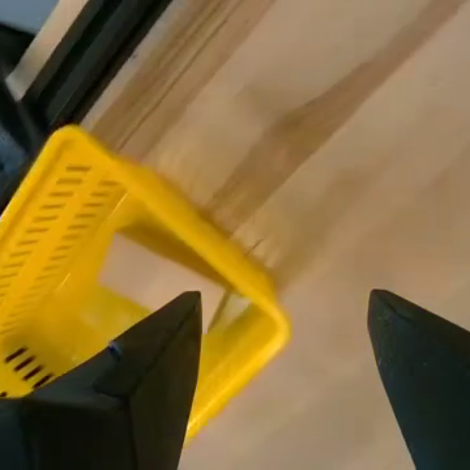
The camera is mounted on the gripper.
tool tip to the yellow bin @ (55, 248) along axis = 9.5 centimetres.
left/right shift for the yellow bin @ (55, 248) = Left: 10.7 centimetres.
